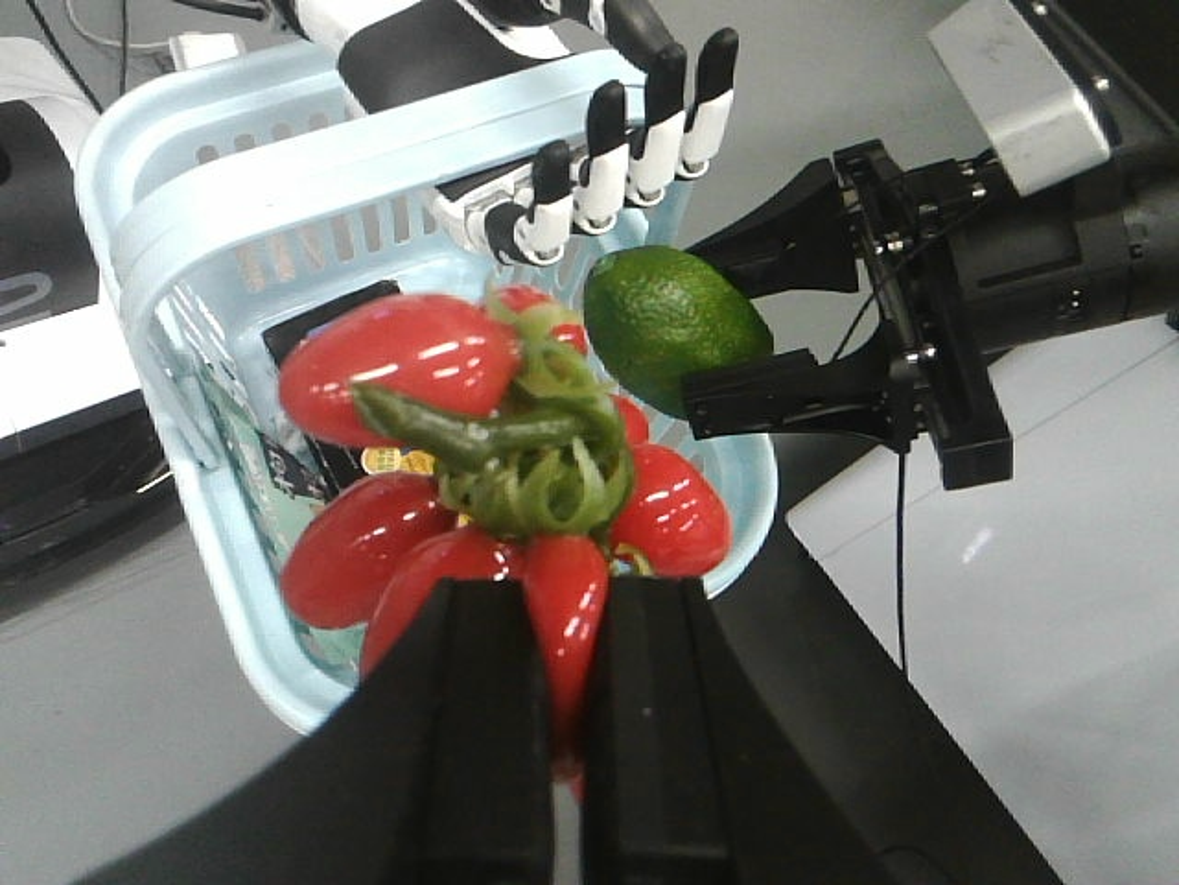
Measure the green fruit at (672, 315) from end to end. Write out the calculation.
Real size ≈ 5.4 cm
Edges: (605, 364), (723, 279)
Apparent size = √((723 - 605)² + (364 - 279)²) = 145 px
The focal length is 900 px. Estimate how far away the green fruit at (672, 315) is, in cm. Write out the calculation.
Depth = focal length · real size / apparent size = 900 · 5.4 / 145 = 33.5 cm
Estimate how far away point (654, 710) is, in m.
0.08
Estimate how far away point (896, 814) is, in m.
1.25
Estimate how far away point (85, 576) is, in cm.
100.6
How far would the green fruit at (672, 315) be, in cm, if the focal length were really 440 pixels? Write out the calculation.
Depth = focal length · real size / apparent size = 440 · 5.4 / 145 = 16.4 cm
